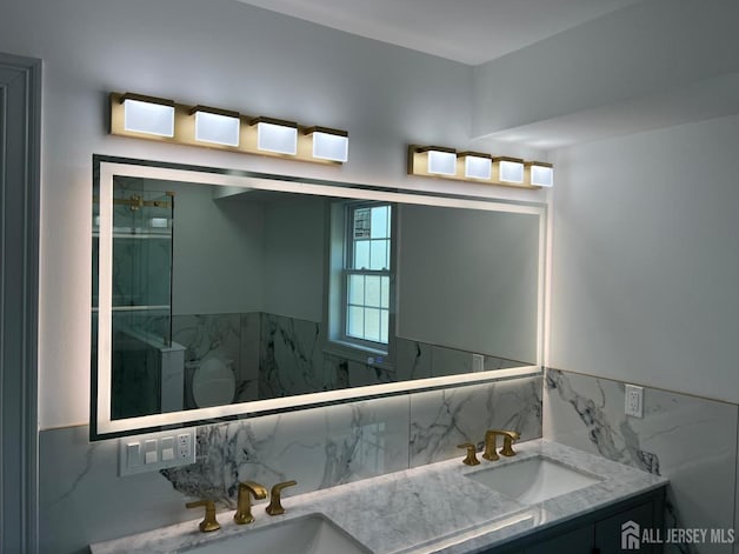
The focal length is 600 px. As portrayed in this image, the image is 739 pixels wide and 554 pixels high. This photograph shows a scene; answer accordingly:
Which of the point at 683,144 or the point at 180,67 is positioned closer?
the point at 180,67

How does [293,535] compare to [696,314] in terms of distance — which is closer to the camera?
[293,535]

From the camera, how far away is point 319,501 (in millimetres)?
2055

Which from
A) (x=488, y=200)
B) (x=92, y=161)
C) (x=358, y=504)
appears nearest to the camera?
(x=92, y=161)

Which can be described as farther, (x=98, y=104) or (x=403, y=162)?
(x=403, y=162)

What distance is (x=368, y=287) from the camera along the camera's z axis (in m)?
2.27

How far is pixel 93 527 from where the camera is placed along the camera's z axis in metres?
1.72

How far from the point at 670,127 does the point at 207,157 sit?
176 centimetres

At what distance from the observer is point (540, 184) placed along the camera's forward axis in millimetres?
2725

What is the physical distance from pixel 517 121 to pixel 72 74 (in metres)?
1.58

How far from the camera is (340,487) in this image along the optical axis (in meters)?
2.18

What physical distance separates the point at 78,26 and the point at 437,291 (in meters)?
1.56

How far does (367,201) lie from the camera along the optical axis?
7.38 ft

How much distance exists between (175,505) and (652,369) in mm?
1860

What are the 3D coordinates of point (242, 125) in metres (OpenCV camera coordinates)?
(-0.41, -0.49, 1.94)

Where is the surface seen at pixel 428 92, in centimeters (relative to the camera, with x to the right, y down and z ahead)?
(24, -75, 243)

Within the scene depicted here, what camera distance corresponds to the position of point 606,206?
258 centimetres

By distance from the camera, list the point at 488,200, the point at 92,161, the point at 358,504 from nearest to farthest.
the point at 92,161
the point at 358,504
the point at 488,200

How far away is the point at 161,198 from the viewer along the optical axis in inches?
70.3

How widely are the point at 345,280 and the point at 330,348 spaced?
0.26 m

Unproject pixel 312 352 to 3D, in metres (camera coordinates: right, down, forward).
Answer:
(-0.20, 0.27, 2.11)

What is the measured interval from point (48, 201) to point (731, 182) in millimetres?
2252

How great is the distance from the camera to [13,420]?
1.59m
